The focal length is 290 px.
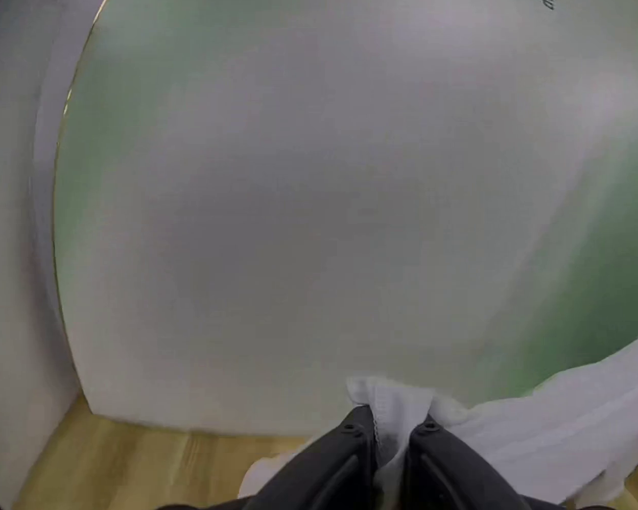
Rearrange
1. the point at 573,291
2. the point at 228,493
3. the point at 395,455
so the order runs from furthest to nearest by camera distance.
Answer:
1. the point at 573,291
2. the point at 228,493
3. the point at 395,455

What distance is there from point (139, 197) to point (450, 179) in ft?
1.224

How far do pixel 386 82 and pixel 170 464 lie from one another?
0.552 m

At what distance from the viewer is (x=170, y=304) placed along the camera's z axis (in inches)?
13.24

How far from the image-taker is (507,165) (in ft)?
1.023

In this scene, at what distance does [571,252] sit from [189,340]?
562 mm

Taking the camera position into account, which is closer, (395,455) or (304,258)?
(395,455)

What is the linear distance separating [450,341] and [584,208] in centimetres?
30.7

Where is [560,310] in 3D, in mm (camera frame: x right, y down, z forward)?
(377, 79, 341)

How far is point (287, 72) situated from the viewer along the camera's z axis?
29.9 centimetres

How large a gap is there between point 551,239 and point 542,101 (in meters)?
0.209

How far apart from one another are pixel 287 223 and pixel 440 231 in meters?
0.178

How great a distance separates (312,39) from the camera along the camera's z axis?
292mm

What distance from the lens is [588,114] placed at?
0.969 feet

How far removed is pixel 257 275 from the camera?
1.089ft

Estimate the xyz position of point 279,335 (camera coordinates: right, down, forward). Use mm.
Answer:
(-50, 96, 343)

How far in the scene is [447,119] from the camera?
305mm

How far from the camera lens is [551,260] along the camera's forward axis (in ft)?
1.082

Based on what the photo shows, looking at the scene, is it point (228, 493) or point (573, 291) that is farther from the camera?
point (573, 291)

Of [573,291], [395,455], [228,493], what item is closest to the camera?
[395,455]

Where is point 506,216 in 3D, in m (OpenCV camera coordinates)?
(0.239, -0.057, 0.322)

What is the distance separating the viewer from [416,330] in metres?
0.344
